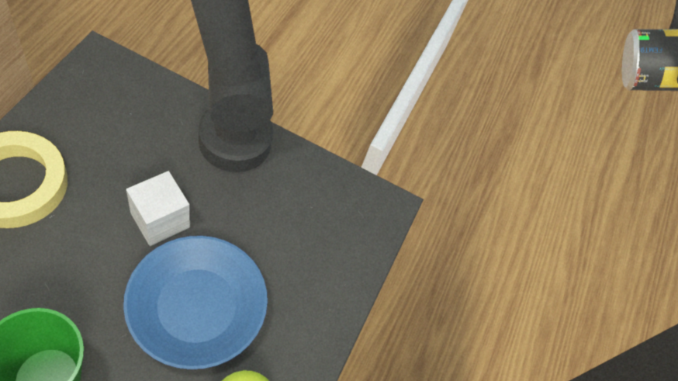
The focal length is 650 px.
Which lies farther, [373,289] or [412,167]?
[412,167]

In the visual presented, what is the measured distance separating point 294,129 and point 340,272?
118.2 centimetres

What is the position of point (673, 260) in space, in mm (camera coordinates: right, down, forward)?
(991, 207, 1929)

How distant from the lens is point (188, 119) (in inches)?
33.03

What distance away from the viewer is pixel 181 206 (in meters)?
0.714

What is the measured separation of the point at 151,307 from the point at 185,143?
22.0cm

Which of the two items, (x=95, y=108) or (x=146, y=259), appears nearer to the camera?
(x=146, y=259)

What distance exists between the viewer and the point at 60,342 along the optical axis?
64.9cm

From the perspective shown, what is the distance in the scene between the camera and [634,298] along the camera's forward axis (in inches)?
72.30

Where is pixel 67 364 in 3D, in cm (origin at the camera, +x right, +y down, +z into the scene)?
(-27.4, 17.6, 65.9)

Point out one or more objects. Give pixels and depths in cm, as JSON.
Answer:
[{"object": "plate", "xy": [195, 302], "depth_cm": 71.6}, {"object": "block", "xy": [158, 208], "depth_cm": 70.8}]

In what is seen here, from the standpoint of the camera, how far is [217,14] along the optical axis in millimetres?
602

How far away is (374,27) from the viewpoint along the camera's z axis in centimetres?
218.3

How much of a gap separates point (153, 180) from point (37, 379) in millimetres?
232

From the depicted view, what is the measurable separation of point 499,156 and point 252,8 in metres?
0.923

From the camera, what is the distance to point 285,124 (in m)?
1.914

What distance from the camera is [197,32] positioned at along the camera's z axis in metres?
2.028
